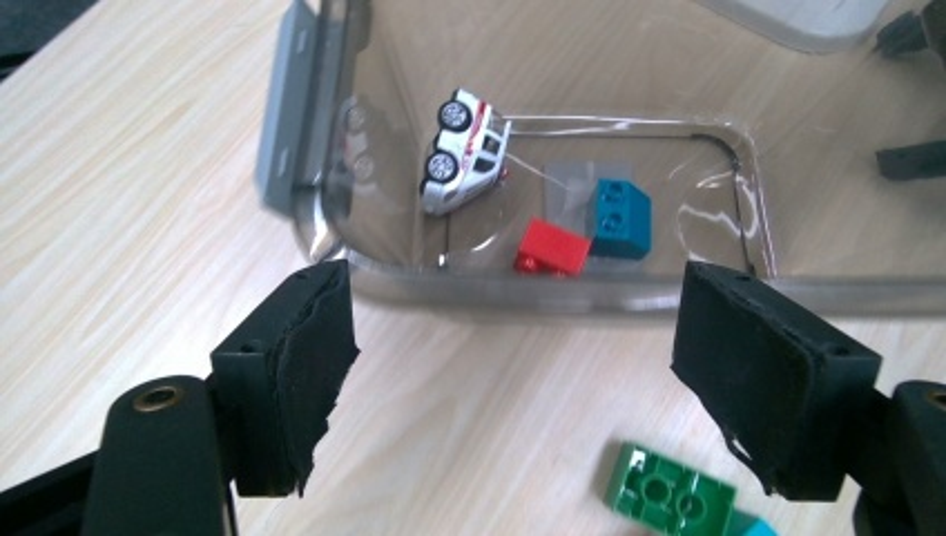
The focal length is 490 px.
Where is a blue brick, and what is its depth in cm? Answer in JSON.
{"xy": [619, 206], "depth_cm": 24.3}
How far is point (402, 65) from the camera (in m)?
0.237
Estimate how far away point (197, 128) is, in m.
0.304
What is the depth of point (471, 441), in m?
0.245
